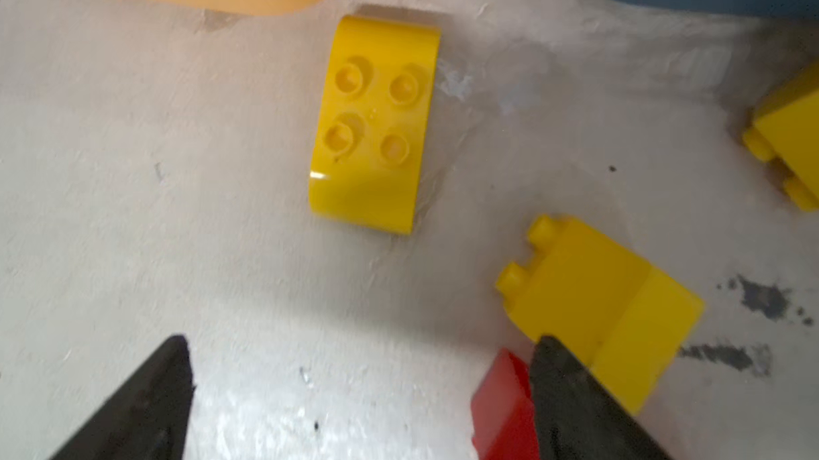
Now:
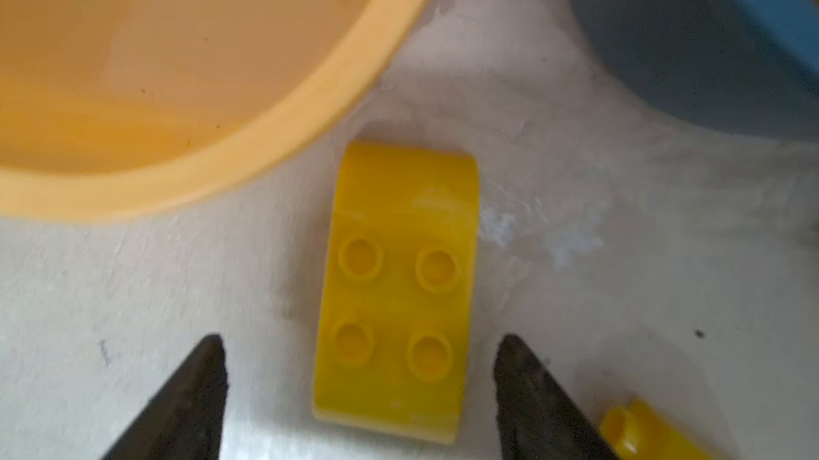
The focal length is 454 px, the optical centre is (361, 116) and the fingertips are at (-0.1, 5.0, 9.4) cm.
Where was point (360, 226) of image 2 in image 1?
[349, 61]
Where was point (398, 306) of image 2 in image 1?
[374, 117]
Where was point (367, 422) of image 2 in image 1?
[348, 216]
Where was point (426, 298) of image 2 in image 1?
[394, 107]
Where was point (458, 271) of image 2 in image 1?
[418, 89]
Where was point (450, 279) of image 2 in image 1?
[412, 94]
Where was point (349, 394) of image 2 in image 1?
[335, 182]
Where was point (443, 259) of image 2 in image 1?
[408, 81]
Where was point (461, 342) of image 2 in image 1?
[417, 144]
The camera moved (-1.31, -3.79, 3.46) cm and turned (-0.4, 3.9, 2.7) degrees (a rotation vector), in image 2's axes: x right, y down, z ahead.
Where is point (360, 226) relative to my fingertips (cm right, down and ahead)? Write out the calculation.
Same point in image 1: (349, 61)
Lens distortion: small
With the camera's turn undone = (349, 61) rotated by (0.4, -3.9, -2.7) degrees = (315, 59)
Disparity in y = 59 − 226 = -167 px
Pixels from centre = 59 − 116 = -57 px
Depth = (focal length × move down − pixels from centre × move ahead) / disparity = (454 × (-3.79) − (-57) × 3.46) / (-167) = (-1720.66 − (-197.22)) / (-167) = -1523.44 / (-167) = 9.1 cm
Right of the camera = (x − centre x) × depth / focal length = (360 − 361) × 9.1 / 454 = 0.0 cm
Down from the camera = (y − centre y) × depth / focal length = (226 − 116) × 9.1 / 454 = 2.2 cm
From the fingertips = (right, down, depth) − fingertips = (0.0, 2.2, 9.1) − (-0.1, 5.0, 9.4) = (0.1, -2.8, -0.3) cm
Would the fingertips close on that exact spot? no
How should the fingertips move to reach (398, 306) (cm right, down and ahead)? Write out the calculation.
Same point in image 1: (374, 117)
Lens distortion: small
With the camera's turn undone = (374, 117) rotated by (0.4, -3.9, -2.7) degrees = (343, 114)
Disparity in y = 114 − 306 = -192 px
Pixels from centre = 114 − 116 = -2 px
Depth = (focal length × move down − pixels from centre × move ahead) / disparity = (454 × (-3.79) − (-2) × 3.46) / (-192) = (-1720.66 − (-6.92)) / (-192) = -1713.74 / (-192) = 8.9 cm
Right of the camera ≈ 0.7 cm
Down from the camera ≈ 3.5 cm
From the fingertips = (right, down, depth) − fingertips = (0.7, 3.5, 8.9) − (-0.1, 5.0, 9.4) = (0.8, -1.5, -0.5) cm
Would the fingertips close on that exact spot? maybe
